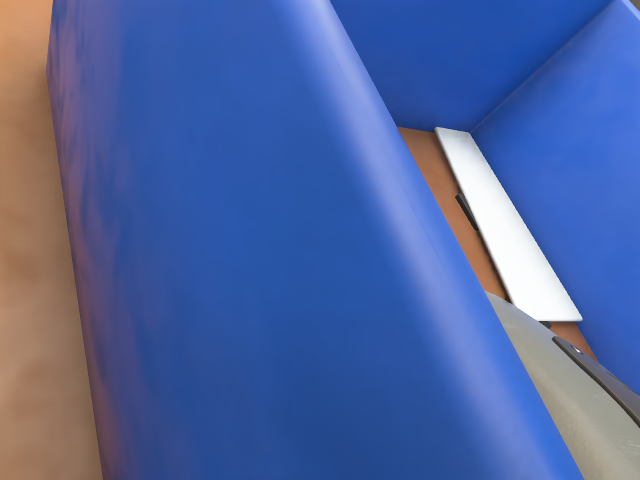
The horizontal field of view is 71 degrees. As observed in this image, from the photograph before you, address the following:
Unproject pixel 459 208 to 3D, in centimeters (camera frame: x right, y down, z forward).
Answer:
(12.5, -2.8, 40.2)

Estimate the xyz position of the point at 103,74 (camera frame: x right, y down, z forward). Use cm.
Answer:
(-6.8, -5.2, 14.1)

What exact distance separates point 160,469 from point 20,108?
0.206m

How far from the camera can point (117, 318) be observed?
139mm

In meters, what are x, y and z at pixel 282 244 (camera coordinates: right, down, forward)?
(-0.005, 0.001, 0.062)

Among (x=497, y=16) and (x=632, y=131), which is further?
(x=632, y=131)

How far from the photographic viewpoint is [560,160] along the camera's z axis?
0.406 metres

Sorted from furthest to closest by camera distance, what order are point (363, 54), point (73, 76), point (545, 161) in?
point (545, 161), point (363, 54), point (73, 76)

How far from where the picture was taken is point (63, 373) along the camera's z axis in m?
0.178

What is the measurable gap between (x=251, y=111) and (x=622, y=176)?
0.397 metres

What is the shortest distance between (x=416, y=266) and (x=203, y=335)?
53mm

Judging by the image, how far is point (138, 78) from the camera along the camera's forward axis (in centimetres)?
11.2

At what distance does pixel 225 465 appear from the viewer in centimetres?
8.0

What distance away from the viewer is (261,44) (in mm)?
64

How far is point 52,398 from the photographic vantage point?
0.562 feet

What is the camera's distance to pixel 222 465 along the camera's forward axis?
0.265ft

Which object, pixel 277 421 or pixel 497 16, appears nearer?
pixel 277 421

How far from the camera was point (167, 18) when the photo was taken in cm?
9.4

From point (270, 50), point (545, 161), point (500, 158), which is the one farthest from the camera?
point (500, 158)

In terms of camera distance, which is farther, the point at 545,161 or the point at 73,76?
the point at 545,161

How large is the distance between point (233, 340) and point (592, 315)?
40.5cm

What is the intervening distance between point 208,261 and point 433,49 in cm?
32.3

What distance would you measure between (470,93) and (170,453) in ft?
1.320
